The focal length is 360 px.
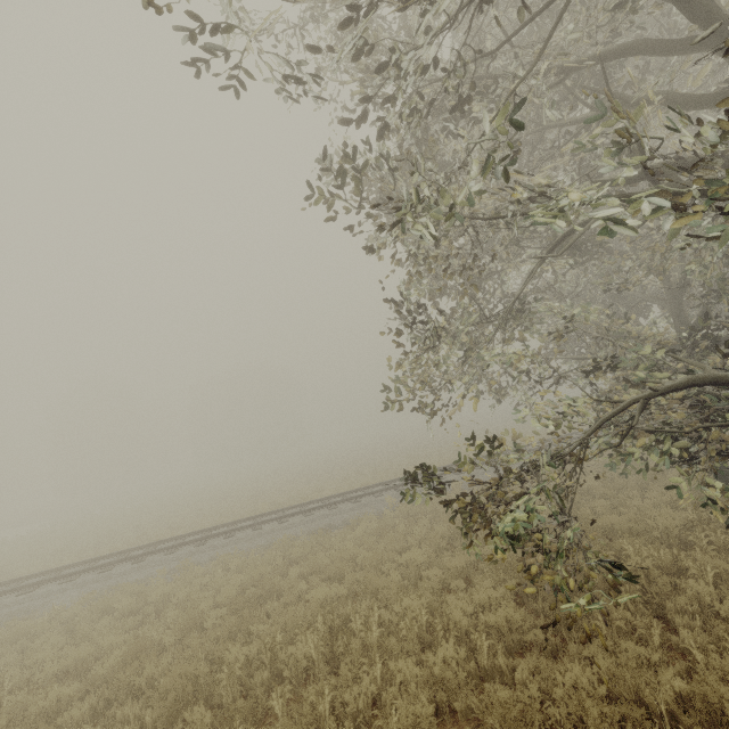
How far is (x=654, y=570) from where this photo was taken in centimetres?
645

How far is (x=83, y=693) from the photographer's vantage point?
22.9 ft

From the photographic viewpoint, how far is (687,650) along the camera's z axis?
5332 mm

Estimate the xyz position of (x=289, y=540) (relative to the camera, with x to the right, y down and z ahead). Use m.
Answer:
(-2.71, 6.39, 13.23)

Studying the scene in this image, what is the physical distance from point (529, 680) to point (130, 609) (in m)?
10.5

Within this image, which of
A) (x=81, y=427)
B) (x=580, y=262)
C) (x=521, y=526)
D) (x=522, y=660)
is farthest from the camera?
(x=81, y=427)

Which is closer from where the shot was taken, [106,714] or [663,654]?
[663,654]

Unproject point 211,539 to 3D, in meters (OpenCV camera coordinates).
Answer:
(-6.28, 7.17, 14.94)

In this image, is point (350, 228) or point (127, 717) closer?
point (350, 228)

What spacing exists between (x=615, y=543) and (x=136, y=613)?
41.8ft

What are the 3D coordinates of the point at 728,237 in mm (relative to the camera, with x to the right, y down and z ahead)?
(2984, -1041, 2988)

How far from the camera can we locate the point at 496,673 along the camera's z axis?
5.57m

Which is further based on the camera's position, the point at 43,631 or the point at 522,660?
the point at 43,631

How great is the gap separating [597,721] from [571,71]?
907 cm

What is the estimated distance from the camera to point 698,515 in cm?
817

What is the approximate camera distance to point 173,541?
52.2 feet

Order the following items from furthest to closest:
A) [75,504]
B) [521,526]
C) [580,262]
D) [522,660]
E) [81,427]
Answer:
[81,427]
[75,504]
[580,262]
[522,660]
[521,526]

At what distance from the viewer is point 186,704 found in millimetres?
5906
